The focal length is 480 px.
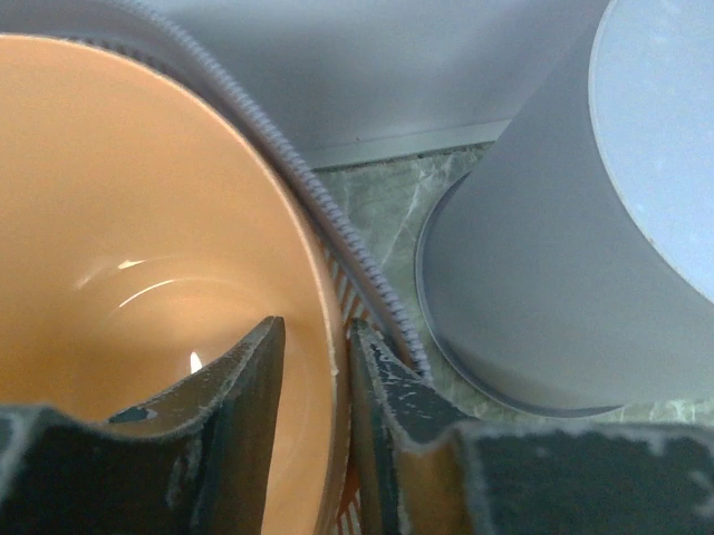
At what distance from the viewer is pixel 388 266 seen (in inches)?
17.61

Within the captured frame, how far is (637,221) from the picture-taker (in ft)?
0.58

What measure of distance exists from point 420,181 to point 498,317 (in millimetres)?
195

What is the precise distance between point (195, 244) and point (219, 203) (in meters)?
0.03

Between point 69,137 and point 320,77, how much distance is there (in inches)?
9.07

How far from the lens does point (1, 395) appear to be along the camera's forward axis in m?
0.20

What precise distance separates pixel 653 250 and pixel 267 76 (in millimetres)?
290

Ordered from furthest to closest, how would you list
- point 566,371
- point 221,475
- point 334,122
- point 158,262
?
point 334,122 → point 566,371 → point 158,262 → point 221,475

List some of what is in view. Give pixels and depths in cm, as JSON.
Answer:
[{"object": "orange container", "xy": [30, 201], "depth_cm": 19.9}]

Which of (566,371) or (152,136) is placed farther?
(566,371)

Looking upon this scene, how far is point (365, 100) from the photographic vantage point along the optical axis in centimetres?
41.4

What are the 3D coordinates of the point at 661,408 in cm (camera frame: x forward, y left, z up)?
(42.2, -26.1, -12.1)

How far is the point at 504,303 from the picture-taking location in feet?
0.98

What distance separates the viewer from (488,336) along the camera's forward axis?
0.35 metres

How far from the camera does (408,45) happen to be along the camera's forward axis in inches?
14.08

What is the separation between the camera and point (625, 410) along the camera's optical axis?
1.379 ft

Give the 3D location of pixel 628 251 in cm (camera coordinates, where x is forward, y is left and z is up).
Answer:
(18.7, -10.3, 0.6)

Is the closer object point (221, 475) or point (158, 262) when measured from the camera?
point (221, 475)
